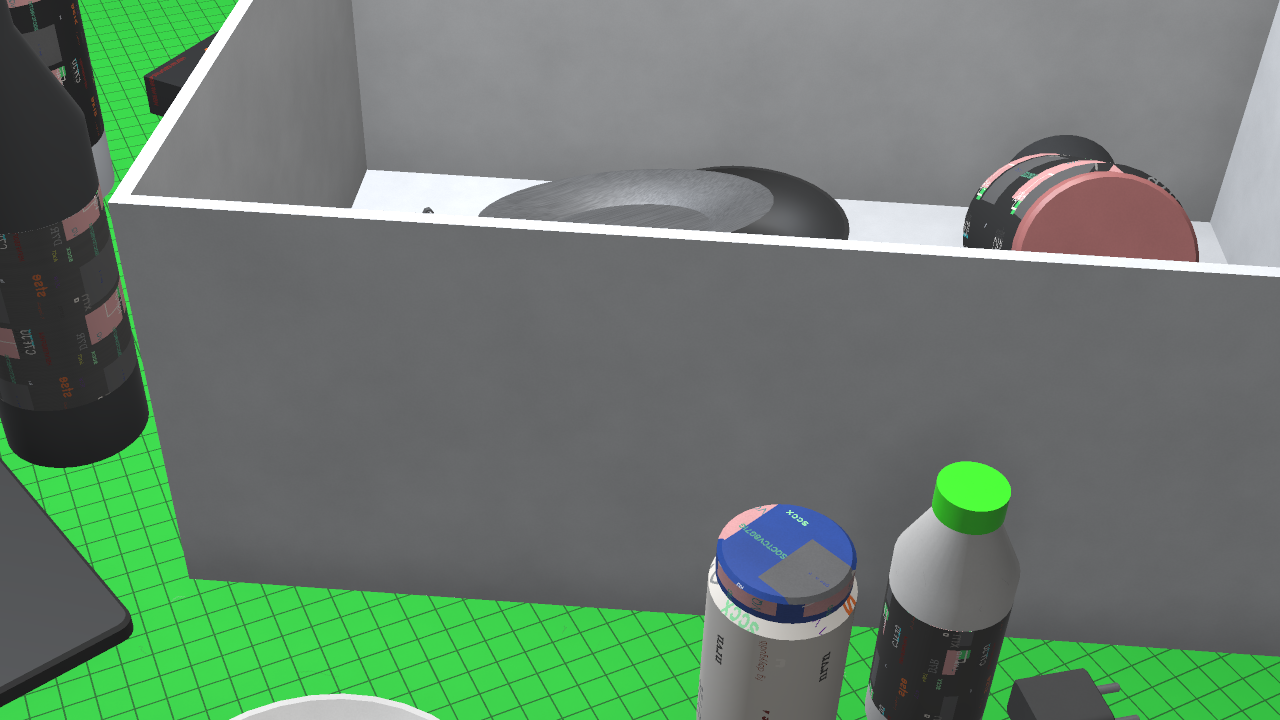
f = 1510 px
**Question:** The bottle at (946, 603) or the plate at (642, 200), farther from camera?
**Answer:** The plate

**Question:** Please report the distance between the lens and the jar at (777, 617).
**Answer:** About 60.1 centimeters

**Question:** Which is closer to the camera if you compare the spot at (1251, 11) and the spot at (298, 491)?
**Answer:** The spot at (298, 491)

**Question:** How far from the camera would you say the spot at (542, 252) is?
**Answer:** About 61.8 centimeters

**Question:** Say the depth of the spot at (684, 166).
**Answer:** About 104.1 centimeters

